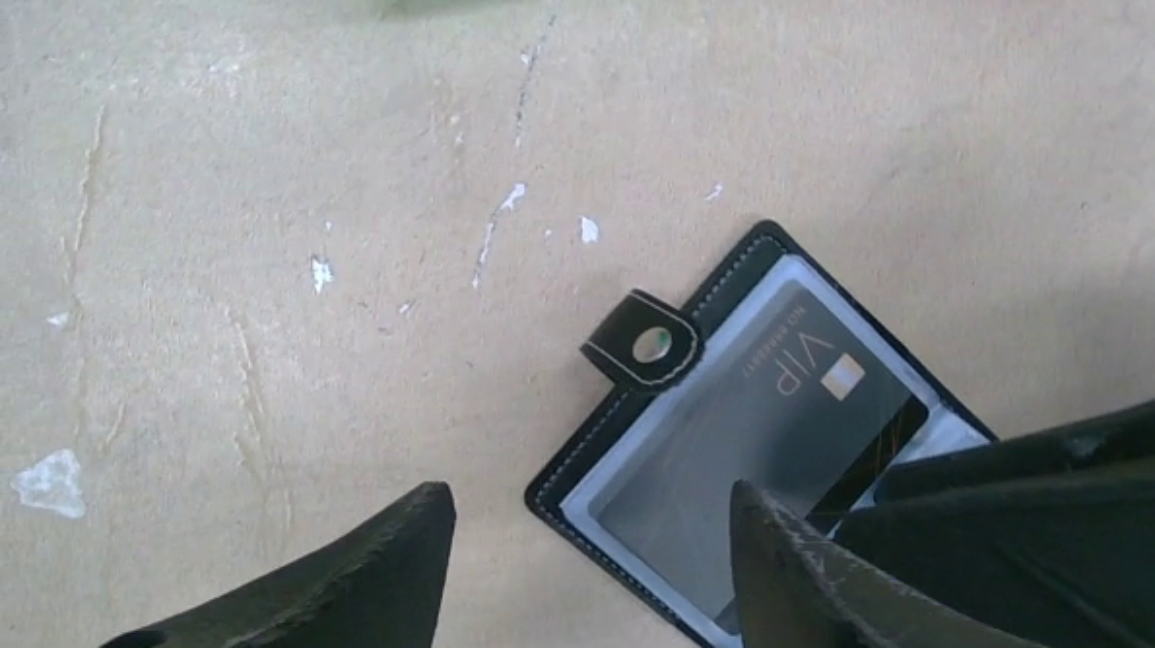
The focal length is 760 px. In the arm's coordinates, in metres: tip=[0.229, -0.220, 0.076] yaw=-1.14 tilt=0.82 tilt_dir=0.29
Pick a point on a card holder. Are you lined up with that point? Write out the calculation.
Card holder: at (765, 379)
Where the gripper would land if it went straight down: (566, 457)
Gap right in the picture ≈ 0.056 m
Gap up in the picture ≈ 0.022 m
Picture right, in the arm's axes = (cos(yaw), sin(yaw)) = (cos(-1.14), sin(-1.14)) = (0.418, -0.909)
Picture up, in the arm's axes = (-sin(yaw), cos(yaw)) = (0.909, 0.418)
Move = gap right × picture right + gap up × picture up = 0.056 × (0.418, -0.909) + 0.022 × (0.909, 0.418) = (0.043, -0.042) m
Target = tip + move = (0.229, -0.220) + (0.043, -0.042) = (0.272, -0.262) m
Distance to move = √(0.043² + (-0.042)²) = 0.060 m
Lined up (within 0.02 m)? 0.060 ≥ 0.02, so no
